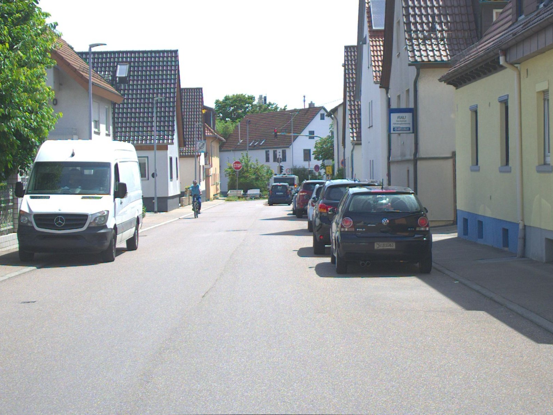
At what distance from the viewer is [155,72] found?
233ft

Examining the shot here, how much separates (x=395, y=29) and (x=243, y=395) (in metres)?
36.2

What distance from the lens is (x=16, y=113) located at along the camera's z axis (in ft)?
76.2

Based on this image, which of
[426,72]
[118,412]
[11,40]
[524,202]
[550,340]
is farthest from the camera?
[426,72]

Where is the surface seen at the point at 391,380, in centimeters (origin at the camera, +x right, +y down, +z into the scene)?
(90, 134, 923)

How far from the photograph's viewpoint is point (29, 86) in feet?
77.3

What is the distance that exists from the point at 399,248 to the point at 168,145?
49.4 meters

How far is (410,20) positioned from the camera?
4138 cm

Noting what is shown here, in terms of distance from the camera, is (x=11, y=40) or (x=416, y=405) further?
(x=11, y=40)

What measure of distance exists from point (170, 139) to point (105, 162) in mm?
42967

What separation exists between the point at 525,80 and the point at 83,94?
29.8m

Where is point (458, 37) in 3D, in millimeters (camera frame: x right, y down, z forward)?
(5674, -5246, 36877)

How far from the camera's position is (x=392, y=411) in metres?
7.90

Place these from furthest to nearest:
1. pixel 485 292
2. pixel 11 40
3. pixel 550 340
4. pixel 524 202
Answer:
pixel 11 40
pixel 524 202
pixel 485 292
pixel 550 340

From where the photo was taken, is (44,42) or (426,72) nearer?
(44,42)

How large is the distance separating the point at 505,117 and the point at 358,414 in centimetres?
1692

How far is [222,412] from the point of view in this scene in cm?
814

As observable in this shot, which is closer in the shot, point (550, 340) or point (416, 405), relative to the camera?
point (416, 405)

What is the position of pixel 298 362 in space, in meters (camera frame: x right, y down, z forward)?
(0.19, 1.31, 10.07)

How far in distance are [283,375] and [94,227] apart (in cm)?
1490

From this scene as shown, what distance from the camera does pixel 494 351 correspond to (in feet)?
35.3

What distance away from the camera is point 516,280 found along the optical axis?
17302 millimetres

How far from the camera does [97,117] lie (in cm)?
4857
